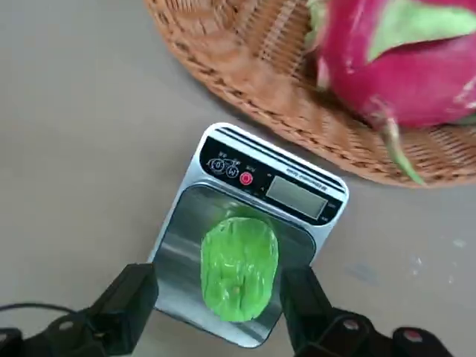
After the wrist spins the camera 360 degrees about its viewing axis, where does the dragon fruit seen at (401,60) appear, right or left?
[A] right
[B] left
A
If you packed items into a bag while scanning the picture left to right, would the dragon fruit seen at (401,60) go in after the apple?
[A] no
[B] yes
B
